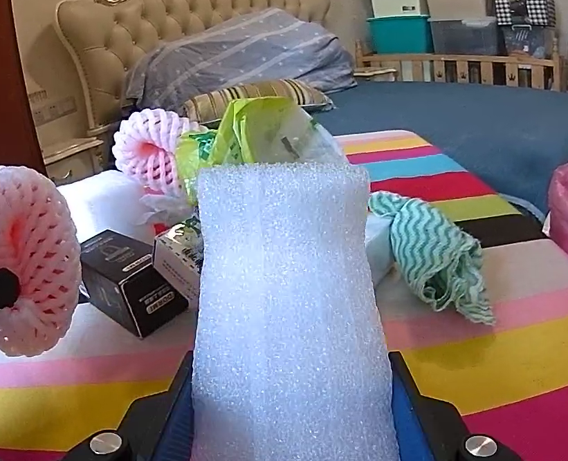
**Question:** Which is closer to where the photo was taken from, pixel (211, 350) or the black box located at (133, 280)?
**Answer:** Pixel (211, 350)

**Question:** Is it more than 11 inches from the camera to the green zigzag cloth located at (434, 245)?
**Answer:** No

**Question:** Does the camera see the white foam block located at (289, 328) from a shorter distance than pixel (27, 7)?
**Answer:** Yes

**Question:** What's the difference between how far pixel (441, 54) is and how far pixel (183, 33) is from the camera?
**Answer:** 35.4 inches

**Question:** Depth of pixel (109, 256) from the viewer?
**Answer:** 9.9 inches

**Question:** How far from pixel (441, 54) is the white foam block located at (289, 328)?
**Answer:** 140.8 inches

